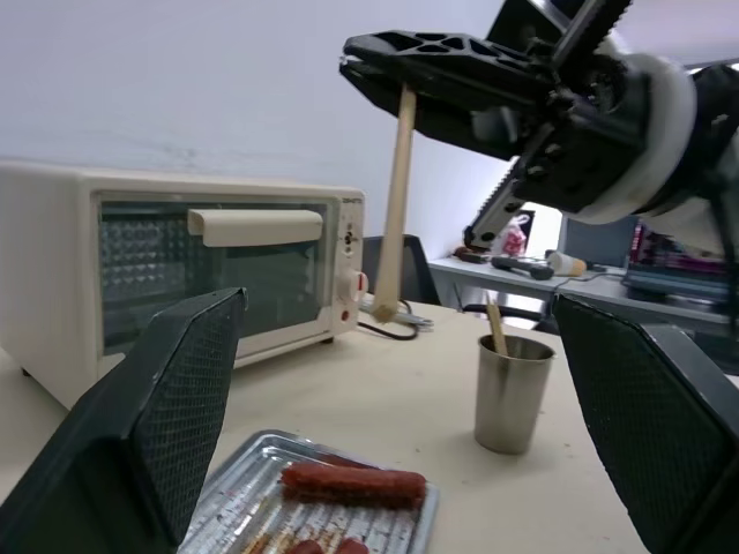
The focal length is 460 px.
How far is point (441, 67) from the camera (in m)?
0.149
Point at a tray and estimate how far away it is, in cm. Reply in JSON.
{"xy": [243, 516], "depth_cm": 27.1}
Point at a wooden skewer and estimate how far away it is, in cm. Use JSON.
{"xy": [390, 254], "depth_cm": 13.2}
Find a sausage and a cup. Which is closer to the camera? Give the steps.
Sausage: at (308, 481), depth ≈ 29.5 cm
Cup: at (512, 381), depth ≈ 36.6 cm
Depths: 29.5 < 36.6
Closer to the camera: sausage
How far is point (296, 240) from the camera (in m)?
0.445
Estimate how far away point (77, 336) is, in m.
0.336
